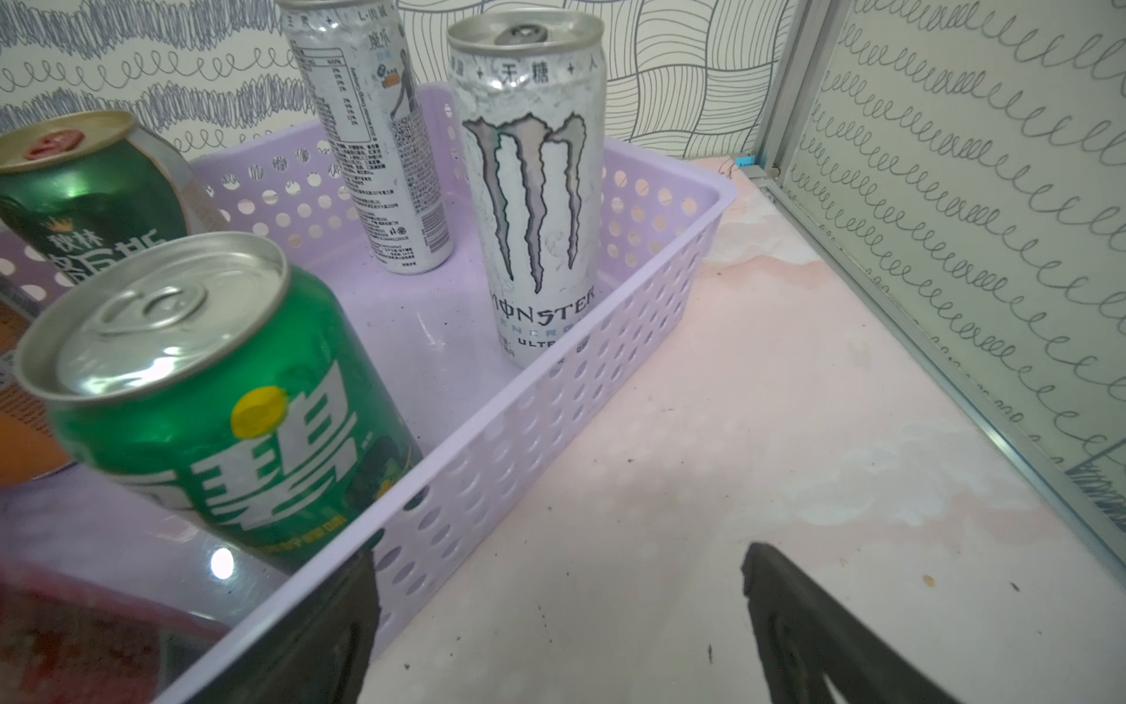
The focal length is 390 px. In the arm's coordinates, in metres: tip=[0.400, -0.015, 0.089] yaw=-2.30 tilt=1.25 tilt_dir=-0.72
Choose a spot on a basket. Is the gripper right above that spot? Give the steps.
Basket: pixel (494, 416)
Spot straight below the gripper: (563, 641)
Gap right in the image ≈ -0.020 m
Gap up in the image ≈ 0.036 m
Image right, in the arm's axes = (cos(yaw), sin(yaw)) = (cos(-2.30), sin(-2.30)) = (-0.666, -0.746)
Image up, in the arm's axes = (-sin(yaw), cos(yaw)) = (0.746, -0.666)
Move = gap right · image right + gap up · image up = -0.020 · (-0.666, -0.746) + 0.036 · (0.746, -0.666) = (0.040, -0.009) m
New position = tip + move = (0.400, -0.015) + (0.040, -0.009) = (0.440, -0.024) m
Length of the move = √(0.040² + (-0.009)²) = 0.041 m
Lined up (within 0.02 m)? 0.041 ≥ 0.02, so no
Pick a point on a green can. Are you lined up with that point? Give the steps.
Green can: pixel (197, 368)
Spot straight below the gripper: (563, 641)
Gap right in the image ≈ -0.078 m
Gap up in the image ≈ 0.024 m
Image right, in the arm's axes = (cos(yaw), sin(yaw)) = (cos(-2.30), sin(-2.30)) = (-0.666, -0.746)
Image up, in the arm's axes = (-sin(yaw), cos(yaw)) = (0.746, -0.666)
Move = gap right · image right + gap up · image up = -0.078 · (-0.666, -0.746) + 0.024 · (0.746, -0.666) = (0.070, 0.042) m
New position = tip + move = (0.400, -0.015) + (0.070, 0.042) = (0.470, 0.027) m
Length of the move = √(0.070² + 0.042²) = 0.082 m
Lined up (within 0.02 m)? 0.082 ≥ 0.02, so no
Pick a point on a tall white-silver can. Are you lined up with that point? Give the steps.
Tall white-silver can: pixel (525, 57)
Spot straight below the gripper: (563, 641)
Gap right in the image ≈ -0.009 m
Gap up in the image ≈ 0.110 m
Image right, in the arm's axes = (cos(yaw), sin(yaw)) = (cos(-2.30), sin(-2.30)) = (-0.666, -0.746)
Image up, in the arm's axes = (-sin(yaw), cos(yaw)) = (0.746, -0.666)
Move = gap right · image right + gap up · image up = -0.009 · (-0.666, -0.746) + 0.110 · (0.746, -0.666) = (0.088, -0.067) m
New position = tip + move = (0.400, -0.015) + (0.088, -0.067) = (0.488, -0.082) m
Length of the move = √(0.088² + (-0.067)²) = 0.111 m
Lined up (within 0.02 m)? 0.111 ≥ 0.02, so no
